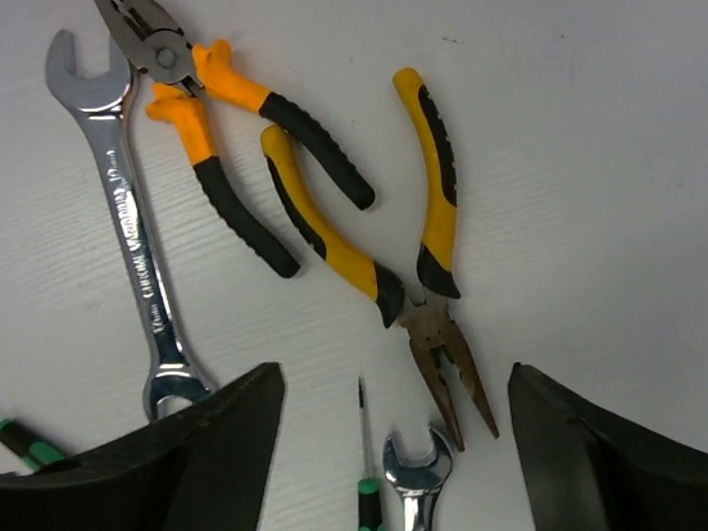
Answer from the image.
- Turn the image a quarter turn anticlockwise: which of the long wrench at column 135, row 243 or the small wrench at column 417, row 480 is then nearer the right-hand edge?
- the small wrench
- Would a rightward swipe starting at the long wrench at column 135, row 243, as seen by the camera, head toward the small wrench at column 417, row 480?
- yes
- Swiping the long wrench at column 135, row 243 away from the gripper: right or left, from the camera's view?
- left
